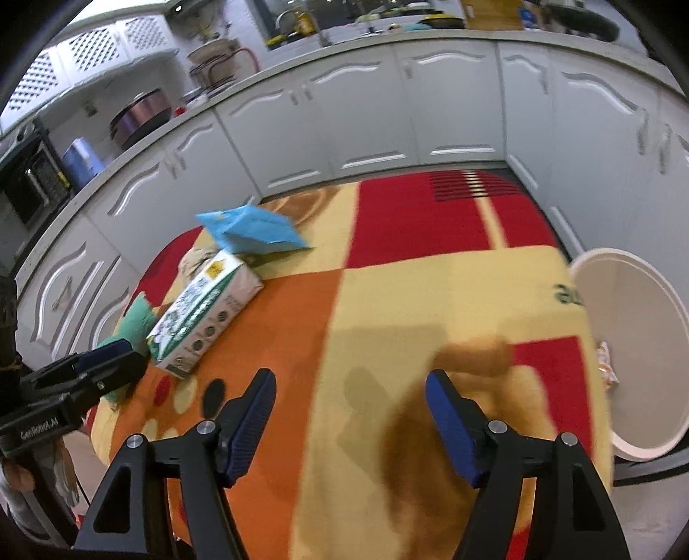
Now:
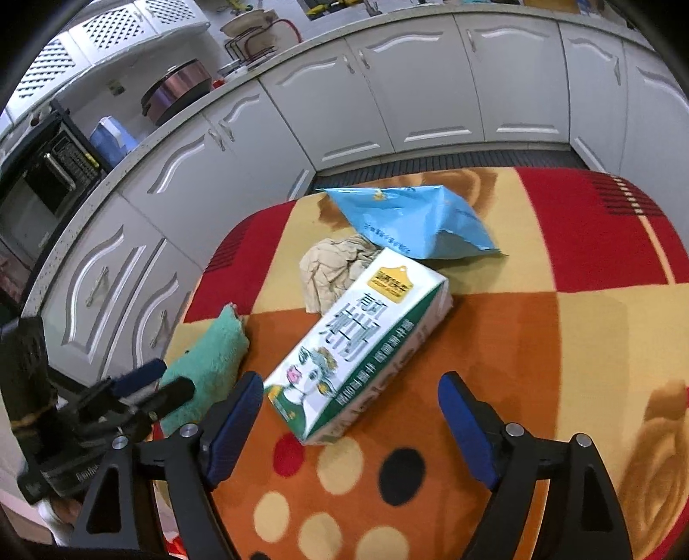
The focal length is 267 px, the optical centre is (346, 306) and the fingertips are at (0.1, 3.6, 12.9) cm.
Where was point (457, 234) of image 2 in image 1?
[247, 236]
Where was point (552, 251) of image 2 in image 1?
[355, 239]
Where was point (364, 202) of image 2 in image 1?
[216, 221]
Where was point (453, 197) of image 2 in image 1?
[253, 212]
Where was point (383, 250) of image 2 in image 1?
[220, 251]
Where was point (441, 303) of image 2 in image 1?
[243, 281]
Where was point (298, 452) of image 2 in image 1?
[167, 387]
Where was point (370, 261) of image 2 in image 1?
[212, 259]
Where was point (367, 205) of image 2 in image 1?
[218, 222]
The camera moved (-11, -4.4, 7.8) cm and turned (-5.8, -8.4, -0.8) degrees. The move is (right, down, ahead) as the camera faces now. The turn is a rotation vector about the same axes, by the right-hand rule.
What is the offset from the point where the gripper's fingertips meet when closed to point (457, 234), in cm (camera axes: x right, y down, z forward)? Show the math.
In image 1: (247, 236)
Lens distortion: too large to triangulate
Depth by eye ≈ 12.1 cm
Right of the camera ≈ 5.5 cm
Down from the camera ≈ -3.5 cm
Offset = (right, down, depth) - fingertips = (5.5, -3.5, 12.1) - (0.1, 3.6, 12.9) = (5.4, -7.1, -0.8) cm
If I closed now, would that point be between the fingertips? no
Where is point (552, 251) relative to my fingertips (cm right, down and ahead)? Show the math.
In image 1: (355, 239)
Lens distortion: too large to triangulate
Depth by eye ≈ 15.1 cm
Right of the camera ≈ 15.3 cm
Down from the camera ≈ -4.1 cm
Offset = (right, down, depth) - fingertips = (15.3, -4.1, 15.1) - (0.1, 3.6, 12.9) = (15.2, -7.7, 2.2) cm
If I closed now, would that point be between the fingertips? no
